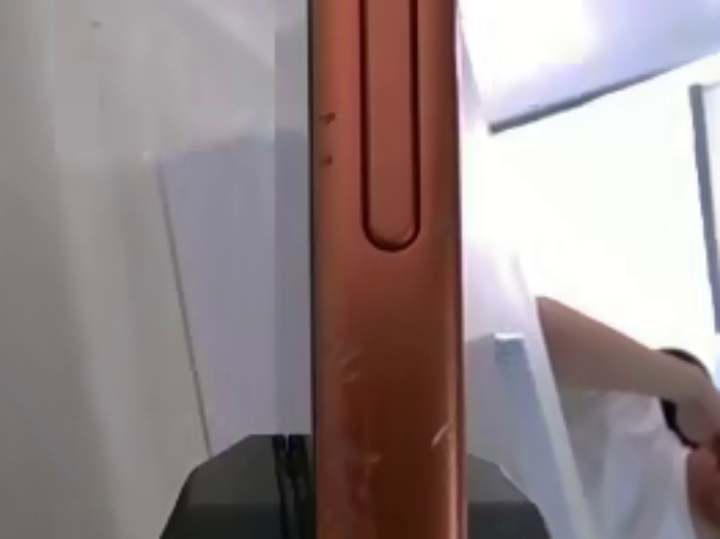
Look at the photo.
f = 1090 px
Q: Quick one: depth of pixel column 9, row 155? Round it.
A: 17 centimeters
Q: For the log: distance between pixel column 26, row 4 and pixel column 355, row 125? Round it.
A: 14 centimeters
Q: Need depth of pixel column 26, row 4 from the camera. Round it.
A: 19 centimeters
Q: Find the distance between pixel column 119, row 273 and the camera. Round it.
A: 20 centimeters
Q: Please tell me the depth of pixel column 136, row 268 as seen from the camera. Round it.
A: 20 centimeters
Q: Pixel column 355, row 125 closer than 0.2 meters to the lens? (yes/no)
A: yes
